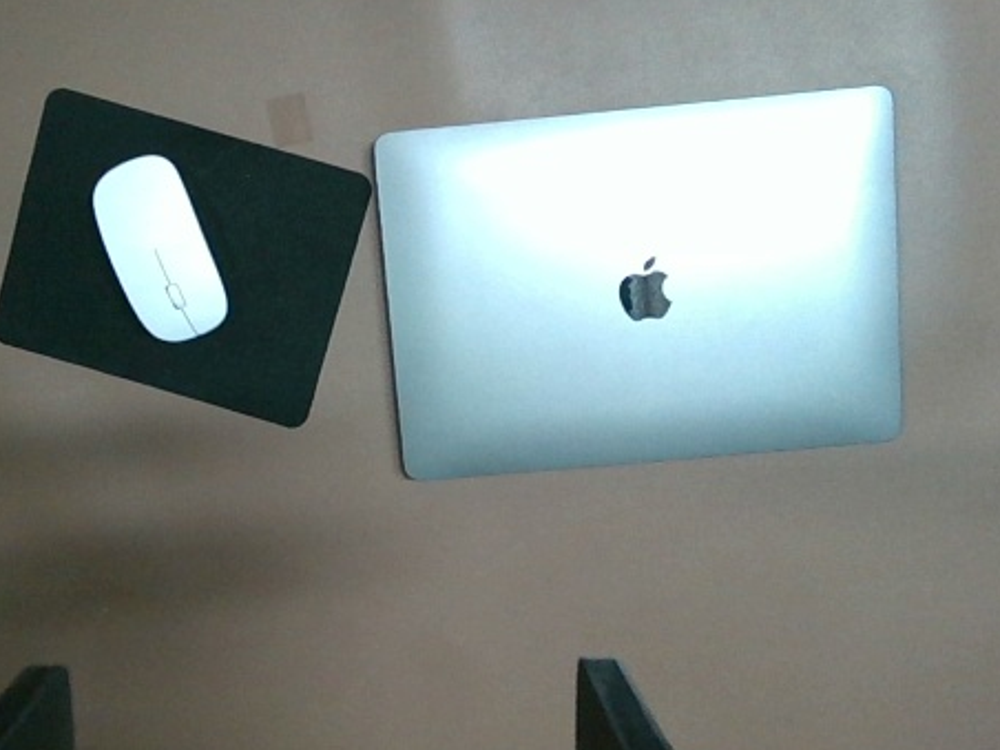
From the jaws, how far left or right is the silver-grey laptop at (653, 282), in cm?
17.1 cm to the right
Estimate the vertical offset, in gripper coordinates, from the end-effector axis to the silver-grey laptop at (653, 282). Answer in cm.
7.6 cm up
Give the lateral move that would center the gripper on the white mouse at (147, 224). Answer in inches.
5.1 in to the left
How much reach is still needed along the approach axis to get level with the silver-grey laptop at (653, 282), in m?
roughly 0.356 m
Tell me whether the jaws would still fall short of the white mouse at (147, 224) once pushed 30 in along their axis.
no
